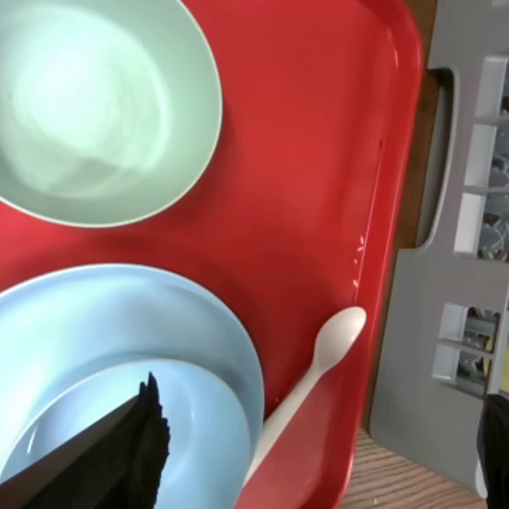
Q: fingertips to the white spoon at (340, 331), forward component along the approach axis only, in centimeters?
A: 20.7 cm.
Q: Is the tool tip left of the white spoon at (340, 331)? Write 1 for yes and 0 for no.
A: 1
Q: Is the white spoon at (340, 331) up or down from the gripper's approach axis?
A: Down.
